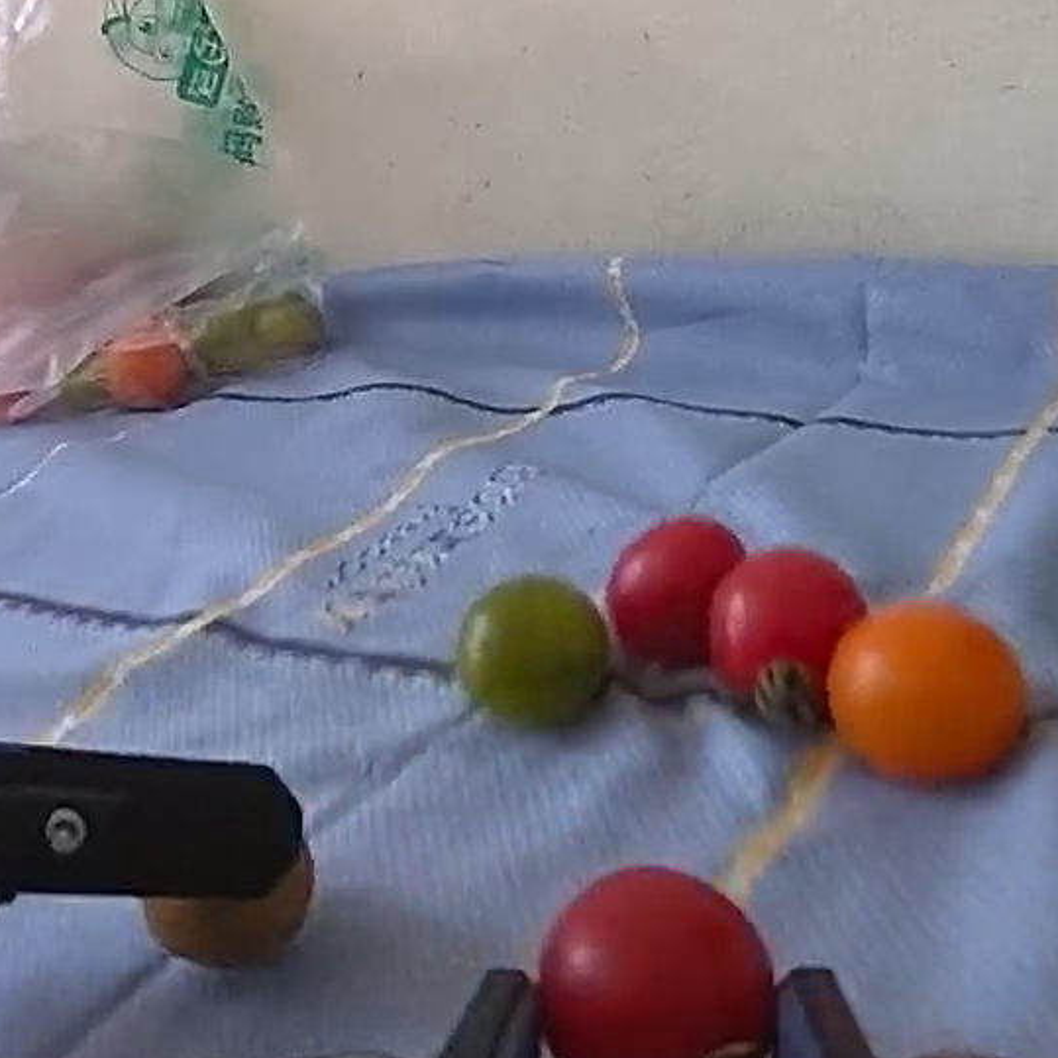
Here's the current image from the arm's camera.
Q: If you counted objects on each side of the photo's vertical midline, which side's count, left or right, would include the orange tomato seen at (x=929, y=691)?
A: right
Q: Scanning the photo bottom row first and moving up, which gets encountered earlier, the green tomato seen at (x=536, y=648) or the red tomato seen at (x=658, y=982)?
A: the red tomato
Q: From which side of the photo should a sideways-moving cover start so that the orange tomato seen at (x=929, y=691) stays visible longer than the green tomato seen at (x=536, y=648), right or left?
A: left
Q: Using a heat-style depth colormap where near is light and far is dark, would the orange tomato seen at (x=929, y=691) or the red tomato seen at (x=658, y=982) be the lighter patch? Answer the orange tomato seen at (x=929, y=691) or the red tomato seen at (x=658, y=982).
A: the red tomato
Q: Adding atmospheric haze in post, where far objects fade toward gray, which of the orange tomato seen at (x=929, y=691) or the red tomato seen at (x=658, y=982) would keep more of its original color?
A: the red tomato
